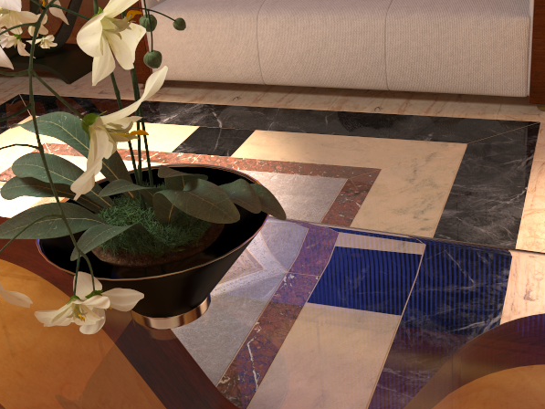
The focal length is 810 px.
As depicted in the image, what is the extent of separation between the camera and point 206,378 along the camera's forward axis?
1.09 m

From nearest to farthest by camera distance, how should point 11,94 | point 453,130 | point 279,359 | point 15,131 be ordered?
point 279,359 → point 453,130 → point 15,131 → point 11,94

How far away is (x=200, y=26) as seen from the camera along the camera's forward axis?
10.9ft

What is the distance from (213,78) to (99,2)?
4.21 feet

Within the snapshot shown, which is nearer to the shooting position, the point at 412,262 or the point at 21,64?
the point at 412,262

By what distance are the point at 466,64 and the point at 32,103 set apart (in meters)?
2.37

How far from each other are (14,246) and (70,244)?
0.99ft

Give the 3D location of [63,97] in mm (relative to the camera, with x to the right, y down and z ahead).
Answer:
(-936, -481, 3625)

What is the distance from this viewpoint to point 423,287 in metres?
1.22

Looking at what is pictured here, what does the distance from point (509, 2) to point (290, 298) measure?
6.96 ft

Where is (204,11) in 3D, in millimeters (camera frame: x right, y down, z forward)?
(-282, -796, 3310)

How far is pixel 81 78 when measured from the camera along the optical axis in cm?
385

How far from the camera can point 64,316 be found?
0.79 m

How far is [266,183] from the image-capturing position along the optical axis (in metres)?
2.68

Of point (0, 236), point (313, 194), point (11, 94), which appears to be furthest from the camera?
point (11, 94)

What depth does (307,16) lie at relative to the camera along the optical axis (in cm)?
314

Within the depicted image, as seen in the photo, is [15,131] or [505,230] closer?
[505,230]

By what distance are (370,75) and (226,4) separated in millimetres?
676

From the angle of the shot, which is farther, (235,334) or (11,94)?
(11,94)

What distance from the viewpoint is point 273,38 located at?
3213mm

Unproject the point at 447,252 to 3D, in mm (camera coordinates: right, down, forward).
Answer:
(282, 77, 1301)

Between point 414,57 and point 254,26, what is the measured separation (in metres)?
0.66

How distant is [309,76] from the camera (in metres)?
3.24
